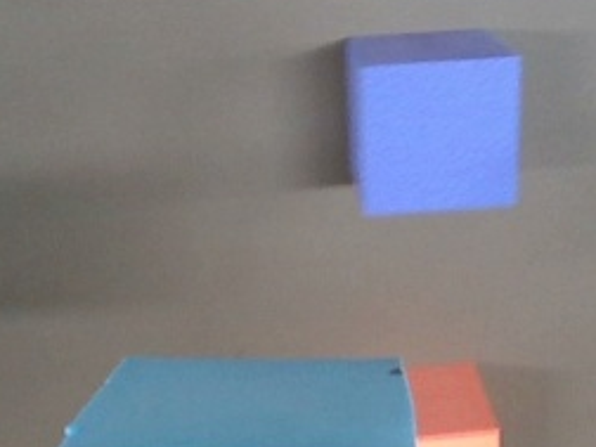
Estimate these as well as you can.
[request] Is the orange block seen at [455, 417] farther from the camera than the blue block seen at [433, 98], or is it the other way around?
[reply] The orange block
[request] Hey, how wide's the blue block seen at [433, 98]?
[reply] 6.4 cm
